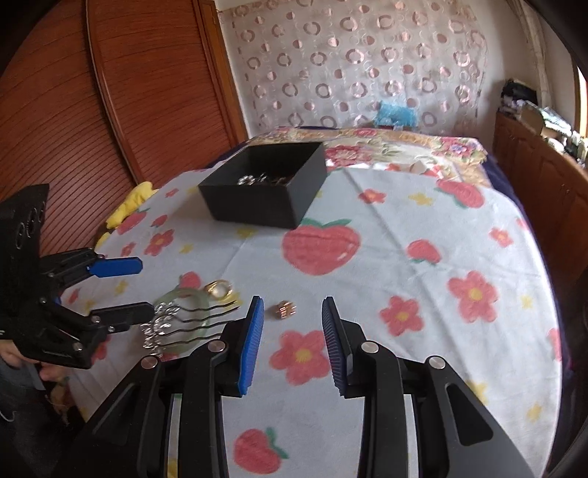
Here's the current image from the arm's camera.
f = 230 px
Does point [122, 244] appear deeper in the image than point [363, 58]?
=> No
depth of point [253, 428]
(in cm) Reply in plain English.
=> Estimated at 11.3 centimeters.
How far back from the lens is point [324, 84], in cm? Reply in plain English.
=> Close to 161.2 centimeters.
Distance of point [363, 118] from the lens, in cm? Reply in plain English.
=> 173.7 centimeters, roughly.
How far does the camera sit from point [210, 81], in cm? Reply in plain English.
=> 99.3 centimeters.
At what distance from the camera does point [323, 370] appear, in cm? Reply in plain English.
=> Somewhere near 13.8 centimeters.
